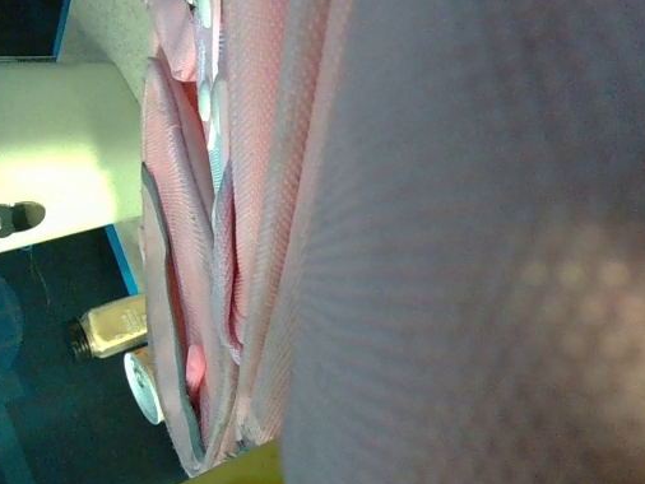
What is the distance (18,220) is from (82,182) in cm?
6.0

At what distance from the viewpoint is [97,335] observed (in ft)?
1.526

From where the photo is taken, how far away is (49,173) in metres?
0.411

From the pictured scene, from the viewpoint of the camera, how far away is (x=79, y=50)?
0.552 m

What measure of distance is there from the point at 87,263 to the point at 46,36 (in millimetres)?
291

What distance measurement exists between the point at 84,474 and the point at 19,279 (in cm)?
25.4

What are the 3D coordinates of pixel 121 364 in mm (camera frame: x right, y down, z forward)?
(-266, 164, 658)

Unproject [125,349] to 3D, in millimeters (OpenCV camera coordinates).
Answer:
(-196, 107, 494)

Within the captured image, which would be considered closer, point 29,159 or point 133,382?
point 29,159

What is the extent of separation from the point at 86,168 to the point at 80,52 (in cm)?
19.5

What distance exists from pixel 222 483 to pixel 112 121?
44.2 centimetres

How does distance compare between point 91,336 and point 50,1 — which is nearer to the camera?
point 91,336

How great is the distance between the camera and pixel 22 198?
15.99 inches

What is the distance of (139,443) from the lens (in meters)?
0.645

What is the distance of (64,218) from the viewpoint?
452 mm

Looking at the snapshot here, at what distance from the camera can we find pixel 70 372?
0.623 metres

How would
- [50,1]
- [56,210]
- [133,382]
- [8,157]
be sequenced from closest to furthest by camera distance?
[8,157]
[56,210]
[133,382]
[50,1]

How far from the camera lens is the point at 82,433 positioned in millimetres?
612

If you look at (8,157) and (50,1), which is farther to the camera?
(50,1)

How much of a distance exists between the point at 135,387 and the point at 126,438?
18.8 cm

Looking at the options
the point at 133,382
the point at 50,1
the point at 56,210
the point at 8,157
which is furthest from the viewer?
the point at 50,1

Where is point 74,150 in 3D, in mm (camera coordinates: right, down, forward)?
(-206, -75, 422)

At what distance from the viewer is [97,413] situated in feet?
2.058
